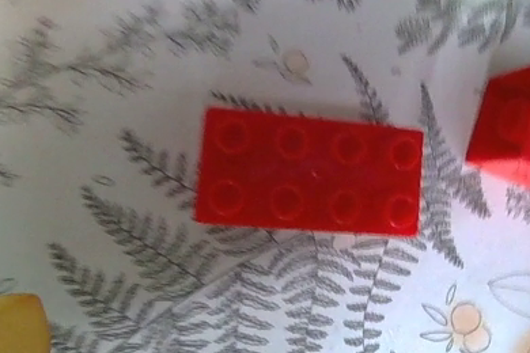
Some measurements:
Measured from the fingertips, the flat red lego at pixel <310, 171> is 0.056 meters away.
